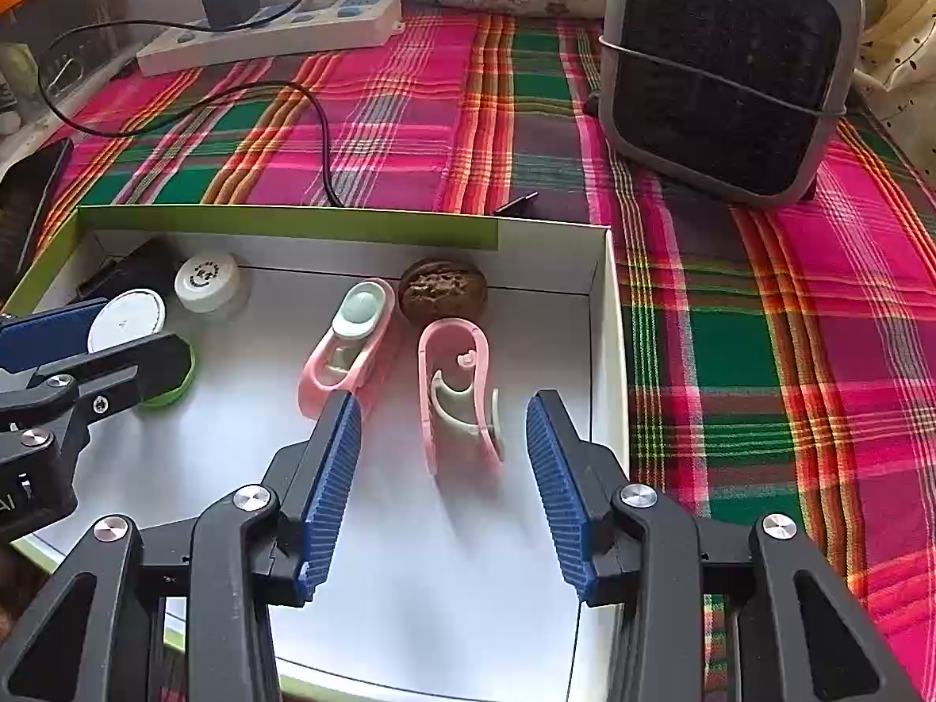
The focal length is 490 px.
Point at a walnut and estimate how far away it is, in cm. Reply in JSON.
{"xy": [443, 291], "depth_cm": 15.7}
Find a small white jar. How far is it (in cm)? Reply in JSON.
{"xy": [208, 283], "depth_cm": 17.3}
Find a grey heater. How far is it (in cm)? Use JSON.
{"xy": [728, 51], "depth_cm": 16.0}
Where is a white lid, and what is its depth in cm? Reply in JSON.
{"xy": [128, 321], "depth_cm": 14.5}
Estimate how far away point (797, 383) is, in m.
0.147
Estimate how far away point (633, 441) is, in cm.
14.3
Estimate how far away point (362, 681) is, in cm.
9.9
